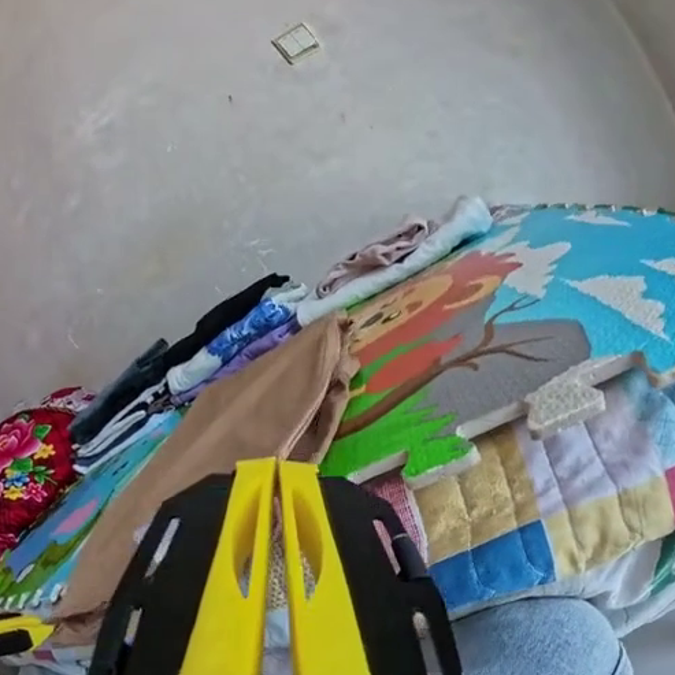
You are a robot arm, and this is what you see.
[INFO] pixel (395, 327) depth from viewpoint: 55.8 cm
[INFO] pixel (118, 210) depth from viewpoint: 126.1 cm
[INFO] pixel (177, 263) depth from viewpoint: 131.9 cm
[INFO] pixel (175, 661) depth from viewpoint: 4.5 cm
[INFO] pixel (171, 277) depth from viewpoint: 133.1 cm
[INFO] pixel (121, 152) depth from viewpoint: 120.3 cm
